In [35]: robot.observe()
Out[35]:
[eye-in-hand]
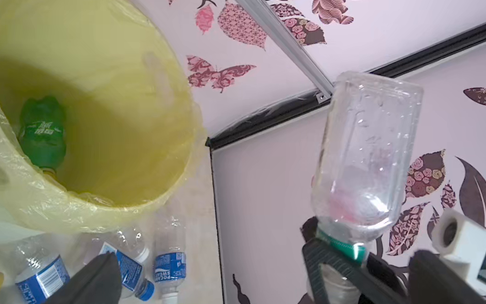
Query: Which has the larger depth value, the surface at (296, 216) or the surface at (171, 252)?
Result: the surface at (296, 216)
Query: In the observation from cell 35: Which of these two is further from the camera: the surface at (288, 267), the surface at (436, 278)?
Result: the surface at (288, 267)
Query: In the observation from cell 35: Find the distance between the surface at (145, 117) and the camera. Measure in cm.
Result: ~49 centimeters
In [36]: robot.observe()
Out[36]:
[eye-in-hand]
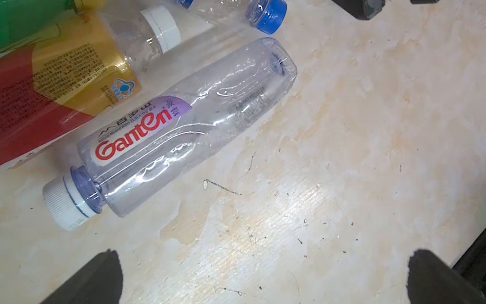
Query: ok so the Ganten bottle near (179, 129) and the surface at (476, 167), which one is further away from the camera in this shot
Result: the surface at (476, 167)
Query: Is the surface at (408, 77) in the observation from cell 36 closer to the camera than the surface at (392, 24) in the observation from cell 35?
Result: yes
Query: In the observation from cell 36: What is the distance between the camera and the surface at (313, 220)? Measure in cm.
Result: ~30 centimeters
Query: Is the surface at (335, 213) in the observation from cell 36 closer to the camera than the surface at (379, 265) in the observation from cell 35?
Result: no
